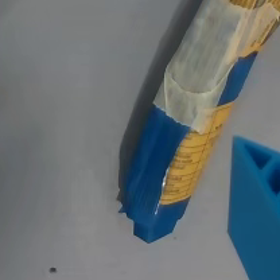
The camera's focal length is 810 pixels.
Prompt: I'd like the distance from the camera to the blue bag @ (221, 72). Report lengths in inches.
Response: The blue bag @ (221, 72) sits about 13.1in away.

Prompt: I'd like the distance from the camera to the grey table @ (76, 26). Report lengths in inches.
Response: The grey table @ (76, 26) sits about 14.0in away.

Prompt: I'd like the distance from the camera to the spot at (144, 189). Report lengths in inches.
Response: The spot at (144, 189) sits about 14.1in away.

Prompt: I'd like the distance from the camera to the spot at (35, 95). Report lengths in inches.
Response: The spot at (35, 95) sits about 14.5in away.

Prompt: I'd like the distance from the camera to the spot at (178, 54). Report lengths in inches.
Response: The spot at (178, 54) sits about 13.6in away.

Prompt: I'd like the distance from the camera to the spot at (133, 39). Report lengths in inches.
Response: The spot at (133, 39) sits about 14.2in away.

